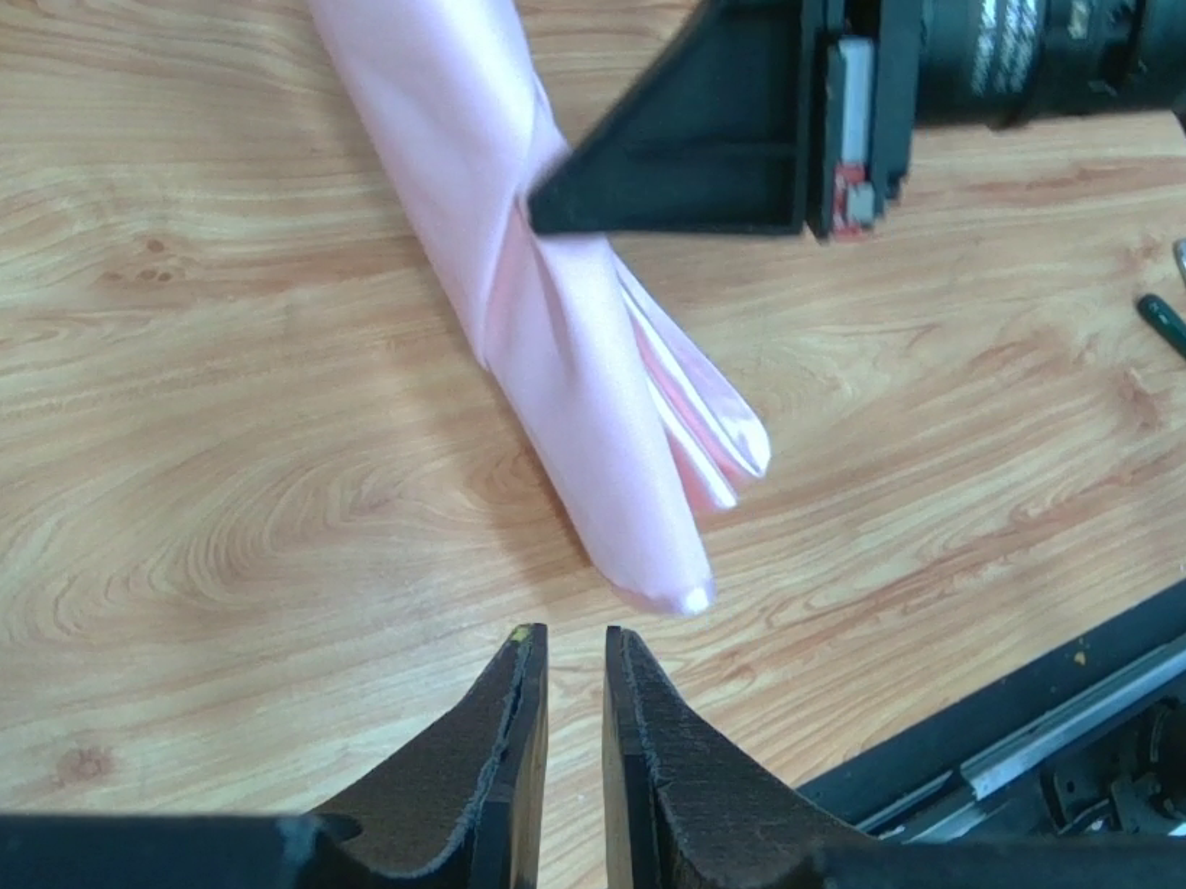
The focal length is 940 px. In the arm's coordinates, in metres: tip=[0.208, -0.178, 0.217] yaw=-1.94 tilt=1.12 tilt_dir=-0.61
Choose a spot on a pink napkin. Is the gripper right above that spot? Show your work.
Pink napkin: at (647, 435)
Where the gripper would land: (317, 678)
Gap right in the image ≈ 0.088 m
Gap up in the image ≈ 0.081 m
Image right, in the arm's axes = (cos(yaw), sin(yaw)) = (cos(-1.94), sin(-1.94)) = (-0.361, -0.933)
Image up, in the arm's axes = (-sin(yaw), cos(yaw)) = (0.933, -0.361)
Move = gap right × image right + gap up × image up = 0.088 × (-0.361, -0.933) + 0.081 × (0.933, -0.361) = (0.044, -0.111) m
Goal = tip + move = (0.208, -0.178) + (0.044, -0.111) = (0.252, -0.289) m
Distance to move = √(0.044² + (-0.111)²) = 0.119 m
Lined up (within 0.02 m)? 0.119 ≥ 0.02, so no
